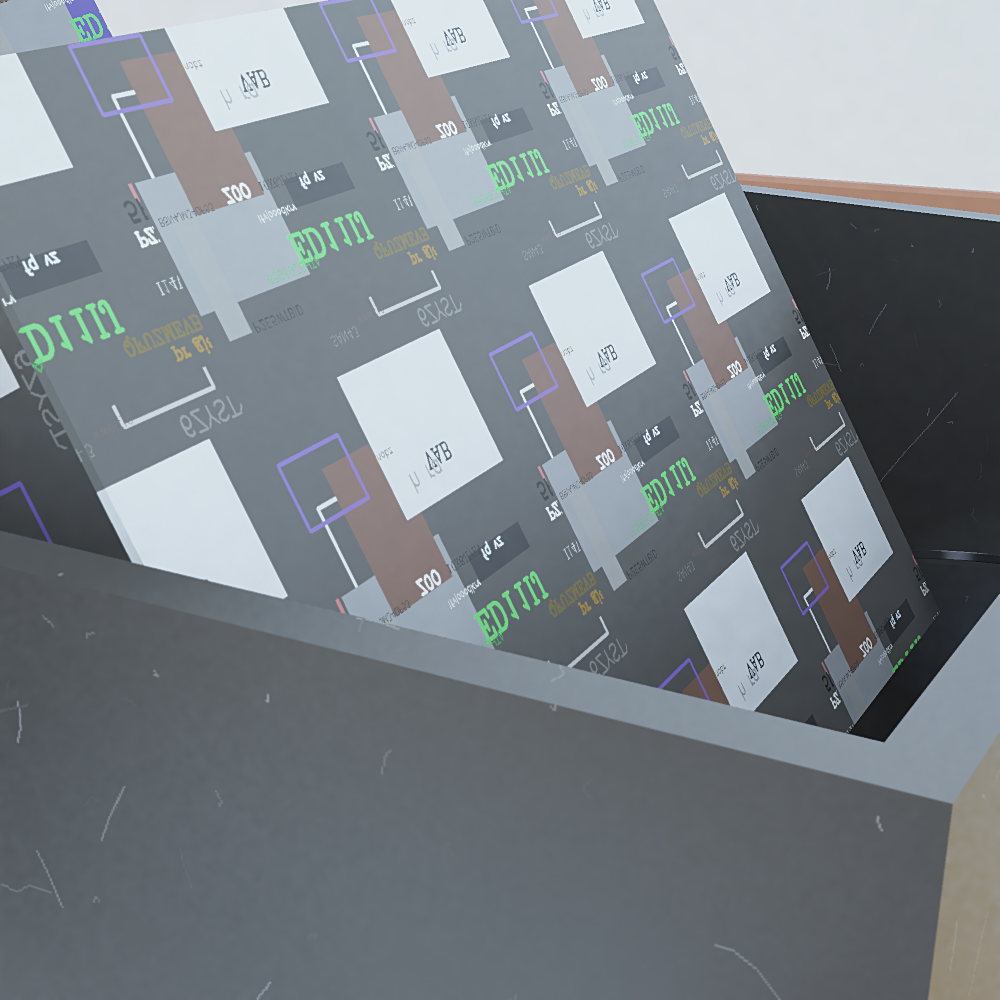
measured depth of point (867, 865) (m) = 0.17
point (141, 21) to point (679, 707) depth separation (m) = 3.76
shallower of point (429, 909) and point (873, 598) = point (429, 909)
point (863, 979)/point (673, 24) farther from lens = point (673, 24)
